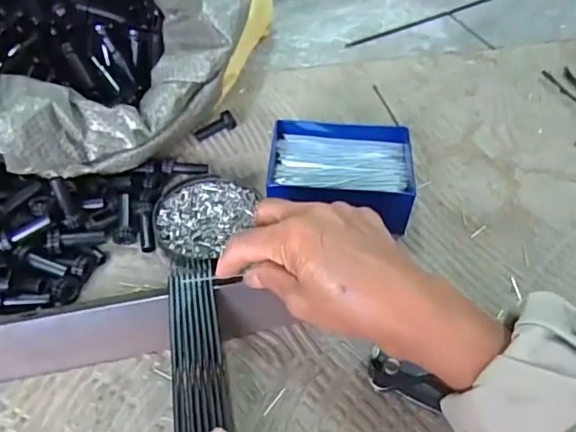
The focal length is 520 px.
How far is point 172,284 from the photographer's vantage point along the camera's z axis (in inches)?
13.02

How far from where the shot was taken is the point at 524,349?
0.243m

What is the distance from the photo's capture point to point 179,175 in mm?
438

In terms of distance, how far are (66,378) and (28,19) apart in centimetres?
33.5

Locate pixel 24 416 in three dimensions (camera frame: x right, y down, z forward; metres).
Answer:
(-0.157, 0.120, 0.311)

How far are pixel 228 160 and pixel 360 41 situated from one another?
0.243m

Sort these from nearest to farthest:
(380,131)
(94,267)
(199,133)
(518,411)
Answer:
(518,411) < (94,267) < (380,131) < (199,133)

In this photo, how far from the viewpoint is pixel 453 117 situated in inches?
19.82

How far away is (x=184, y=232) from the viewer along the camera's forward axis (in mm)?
394

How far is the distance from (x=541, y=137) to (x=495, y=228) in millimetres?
134

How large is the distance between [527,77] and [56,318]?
0.502 metres

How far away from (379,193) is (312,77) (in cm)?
20.8

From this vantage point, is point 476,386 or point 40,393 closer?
point 476,386

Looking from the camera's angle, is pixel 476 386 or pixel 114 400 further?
pixel 114 400

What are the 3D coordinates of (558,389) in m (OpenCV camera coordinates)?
(0.120, 0.077, 0.231)

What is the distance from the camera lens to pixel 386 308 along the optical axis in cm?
26.1

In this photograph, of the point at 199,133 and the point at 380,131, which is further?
the point at 199,133

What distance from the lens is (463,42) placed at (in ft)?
1.953

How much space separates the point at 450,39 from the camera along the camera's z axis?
23.56 inches

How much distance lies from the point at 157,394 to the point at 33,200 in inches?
6.59

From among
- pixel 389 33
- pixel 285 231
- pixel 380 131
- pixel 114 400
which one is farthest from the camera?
pixel 389 33

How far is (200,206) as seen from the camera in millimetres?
411

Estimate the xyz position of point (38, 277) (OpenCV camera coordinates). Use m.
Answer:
(-0.170, 0.042, 0.354)
